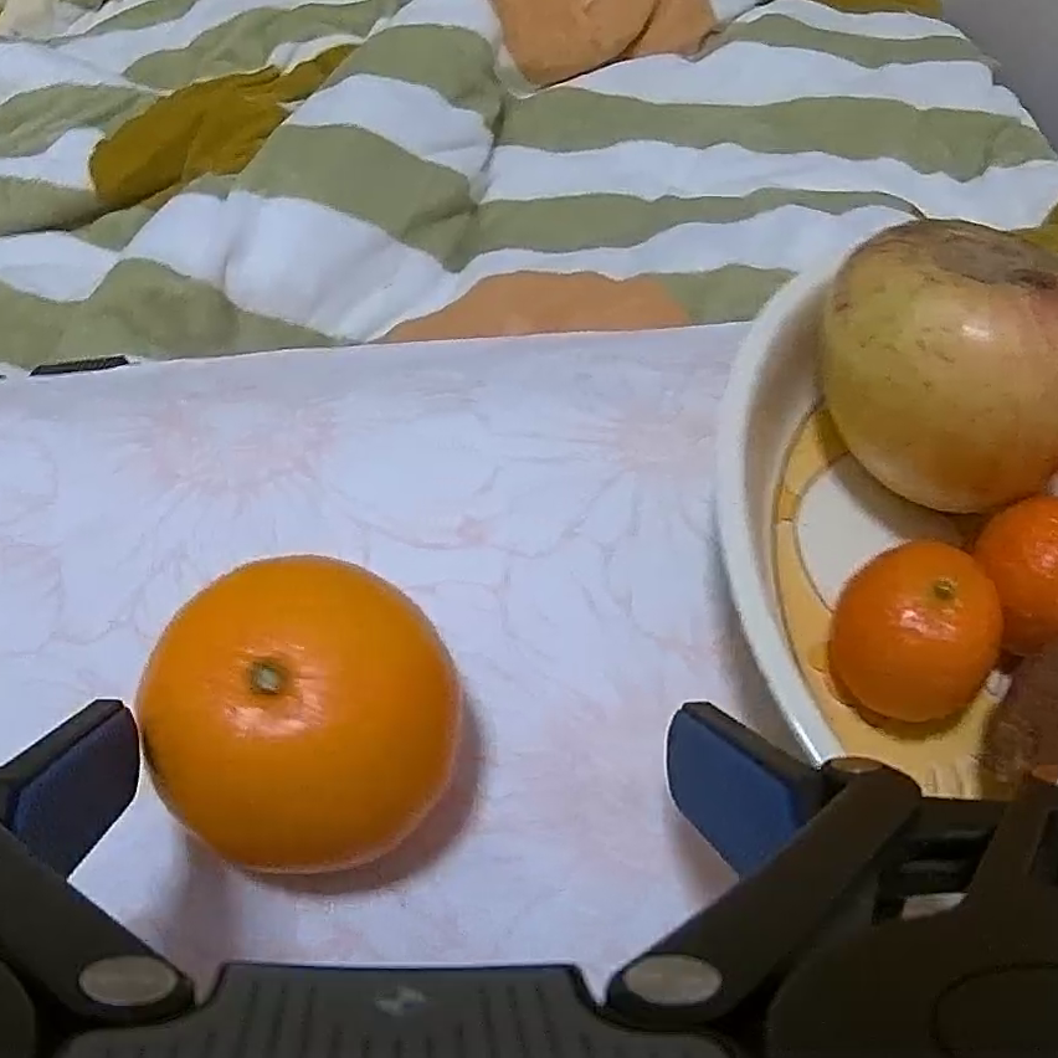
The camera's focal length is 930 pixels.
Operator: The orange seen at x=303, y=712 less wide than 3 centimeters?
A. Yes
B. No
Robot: B
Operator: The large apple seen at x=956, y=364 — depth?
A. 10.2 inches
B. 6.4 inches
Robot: B
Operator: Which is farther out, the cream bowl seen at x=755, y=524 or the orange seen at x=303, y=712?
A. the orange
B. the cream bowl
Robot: B
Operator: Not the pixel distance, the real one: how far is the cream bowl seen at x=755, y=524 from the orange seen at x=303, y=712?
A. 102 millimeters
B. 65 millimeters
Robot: A
